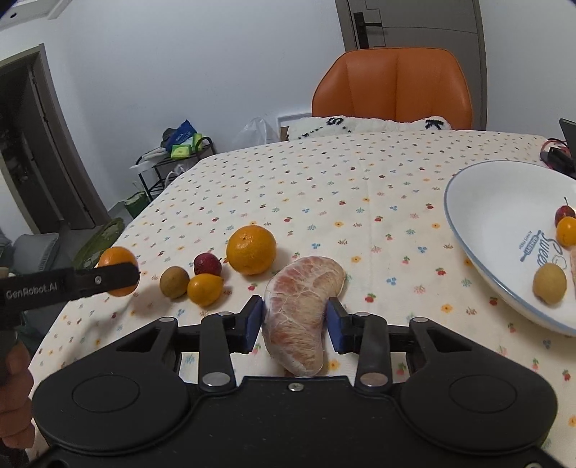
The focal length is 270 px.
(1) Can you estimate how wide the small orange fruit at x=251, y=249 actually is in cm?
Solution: 3.8
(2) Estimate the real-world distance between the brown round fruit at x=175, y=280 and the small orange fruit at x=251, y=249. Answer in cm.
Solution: 7.0
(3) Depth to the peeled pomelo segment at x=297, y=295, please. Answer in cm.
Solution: 13.5
